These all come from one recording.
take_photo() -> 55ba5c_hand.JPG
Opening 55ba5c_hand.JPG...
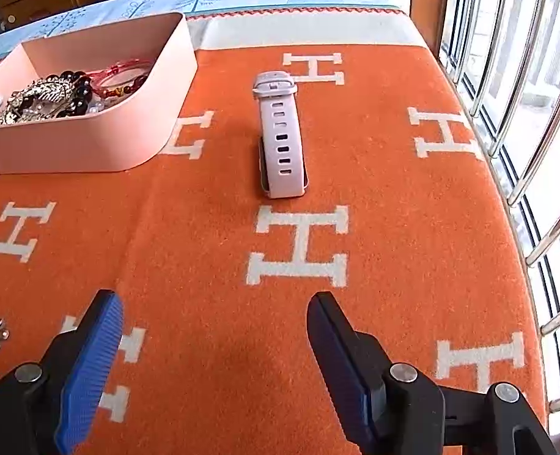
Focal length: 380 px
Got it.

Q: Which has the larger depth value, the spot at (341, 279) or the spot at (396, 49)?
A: The spot at (396, 49) sits farther back.
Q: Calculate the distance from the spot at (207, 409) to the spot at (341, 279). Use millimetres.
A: Roughly 82 millimeters in a straight line.
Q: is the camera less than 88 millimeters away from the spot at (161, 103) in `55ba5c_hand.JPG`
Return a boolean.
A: false
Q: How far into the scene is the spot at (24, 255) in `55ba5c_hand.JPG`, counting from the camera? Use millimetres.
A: Looks like 185 millimeters.
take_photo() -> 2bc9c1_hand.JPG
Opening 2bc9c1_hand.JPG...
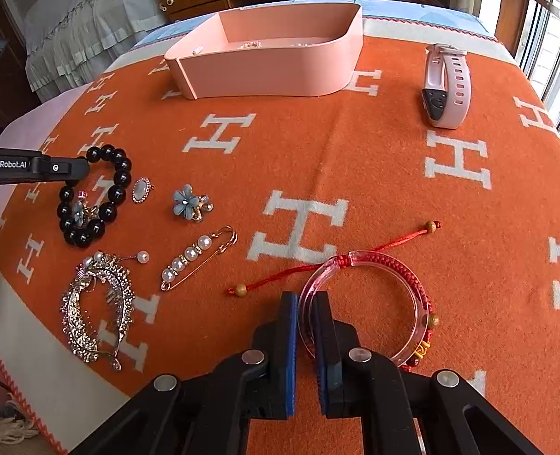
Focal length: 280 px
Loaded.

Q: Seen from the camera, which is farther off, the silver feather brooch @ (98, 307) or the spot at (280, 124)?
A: The spot at (280, 124).
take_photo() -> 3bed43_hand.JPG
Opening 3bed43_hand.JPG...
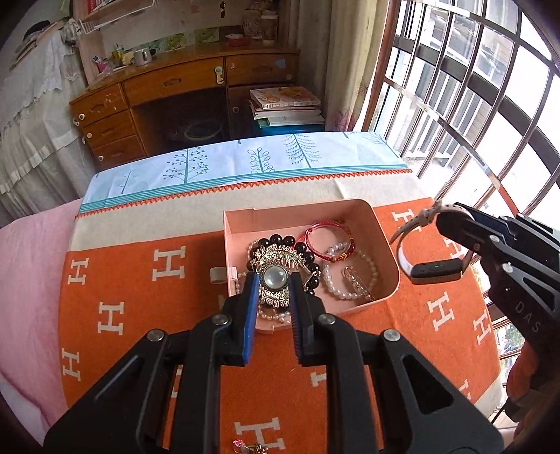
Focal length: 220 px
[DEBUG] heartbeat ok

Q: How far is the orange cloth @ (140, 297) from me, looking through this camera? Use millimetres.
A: About 217 millimeters from the camera.
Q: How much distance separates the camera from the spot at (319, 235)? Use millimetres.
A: That's 274 millimeters.
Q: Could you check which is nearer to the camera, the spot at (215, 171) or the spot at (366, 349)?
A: It looks like the spot at (366, 349) is nearer.
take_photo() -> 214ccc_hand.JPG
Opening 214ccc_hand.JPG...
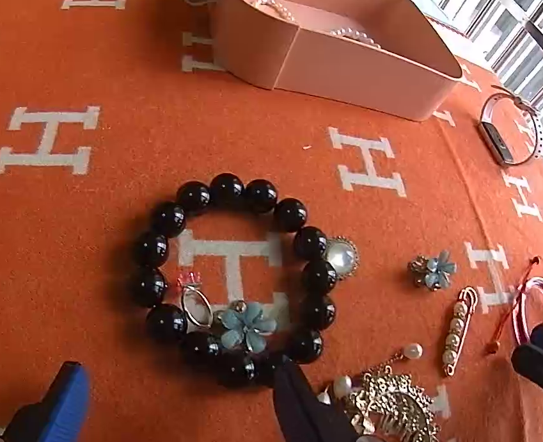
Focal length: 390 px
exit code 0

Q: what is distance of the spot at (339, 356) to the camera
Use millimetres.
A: Its depth is about 161 millimeters.
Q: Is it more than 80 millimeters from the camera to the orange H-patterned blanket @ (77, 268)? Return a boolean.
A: true
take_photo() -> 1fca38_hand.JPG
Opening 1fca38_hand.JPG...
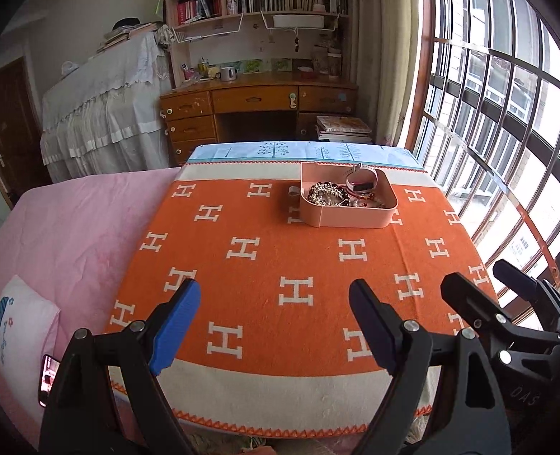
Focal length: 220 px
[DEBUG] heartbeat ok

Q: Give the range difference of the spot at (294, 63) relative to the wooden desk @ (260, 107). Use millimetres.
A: By about 217 millimeters.
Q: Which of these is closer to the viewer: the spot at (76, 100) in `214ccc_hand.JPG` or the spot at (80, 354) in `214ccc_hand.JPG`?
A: It's the spot at (80, 354) in `214ccc_hand.JPG`.
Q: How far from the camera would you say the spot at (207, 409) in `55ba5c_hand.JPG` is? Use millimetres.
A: Somewhere near 140 millimeters.
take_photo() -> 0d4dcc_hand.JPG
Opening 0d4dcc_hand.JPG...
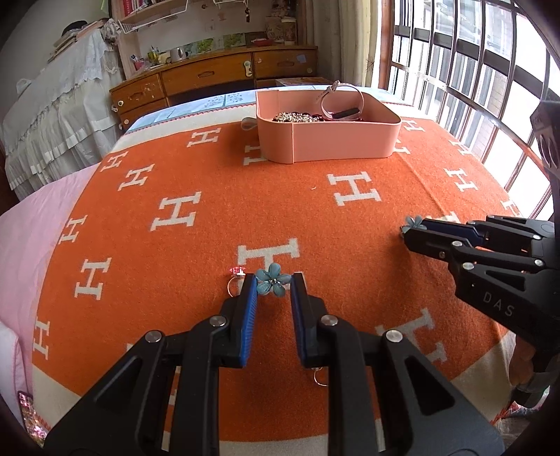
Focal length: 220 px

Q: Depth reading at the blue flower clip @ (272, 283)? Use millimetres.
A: Roughly 126 millimeters.
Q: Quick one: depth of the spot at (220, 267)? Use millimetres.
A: The camera is 152 millimeters from the spot at (220, 267).
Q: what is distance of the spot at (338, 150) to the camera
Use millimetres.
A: Looks like 222 millimeters.
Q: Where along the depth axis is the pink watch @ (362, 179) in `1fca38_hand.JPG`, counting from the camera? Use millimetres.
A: I'd estimate 440 millimeters.
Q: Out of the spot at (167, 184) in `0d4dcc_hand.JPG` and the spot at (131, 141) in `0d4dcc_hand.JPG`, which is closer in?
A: Should be the spot at (167, 184) in `0d4dcc_hand.JPG`.
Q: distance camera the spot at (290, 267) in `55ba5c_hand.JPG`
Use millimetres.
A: It's about 176 millimeters away.
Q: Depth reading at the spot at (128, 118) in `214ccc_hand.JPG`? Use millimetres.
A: It's about 185 millimeters away.
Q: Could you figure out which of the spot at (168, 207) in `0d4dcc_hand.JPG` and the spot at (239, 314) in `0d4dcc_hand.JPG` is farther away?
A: That's the spot at (168, 207) in `0d4dcc_hand.JPG`.
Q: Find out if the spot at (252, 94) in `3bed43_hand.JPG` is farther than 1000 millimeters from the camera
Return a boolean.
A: false
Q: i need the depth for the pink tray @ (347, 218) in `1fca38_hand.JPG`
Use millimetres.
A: About 357 millimeters.
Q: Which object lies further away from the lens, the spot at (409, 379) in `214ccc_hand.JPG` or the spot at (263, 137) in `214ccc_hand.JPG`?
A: The spot at (263, 137) in `214ccc_hand.JPG` is the more distant one.
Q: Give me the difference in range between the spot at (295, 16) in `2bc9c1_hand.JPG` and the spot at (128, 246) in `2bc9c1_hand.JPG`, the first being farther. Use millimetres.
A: Close to 82 millimeters.
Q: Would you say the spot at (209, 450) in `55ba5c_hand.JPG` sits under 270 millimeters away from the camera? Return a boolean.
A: true
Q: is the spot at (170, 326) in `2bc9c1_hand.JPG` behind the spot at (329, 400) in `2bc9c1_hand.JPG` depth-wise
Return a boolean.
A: true
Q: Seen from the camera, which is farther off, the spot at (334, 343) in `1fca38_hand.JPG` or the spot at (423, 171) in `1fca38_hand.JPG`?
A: It's the spot at (423, 171) in `1fca38_hand.JPG`.
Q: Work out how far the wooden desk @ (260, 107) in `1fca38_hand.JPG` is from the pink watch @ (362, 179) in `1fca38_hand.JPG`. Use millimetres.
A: About 959 millimeters, straight-line.
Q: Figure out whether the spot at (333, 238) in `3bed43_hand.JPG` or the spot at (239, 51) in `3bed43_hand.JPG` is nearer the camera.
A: The nearer one is the spot at (333, 238) in `3bed43_hand.JPG`.
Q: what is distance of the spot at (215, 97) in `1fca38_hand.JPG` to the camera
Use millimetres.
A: It's 1085 millimeters away.
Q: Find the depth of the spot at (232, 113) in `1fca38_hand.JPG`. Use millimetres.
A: It's roughly 1345 millimeters from the lens.
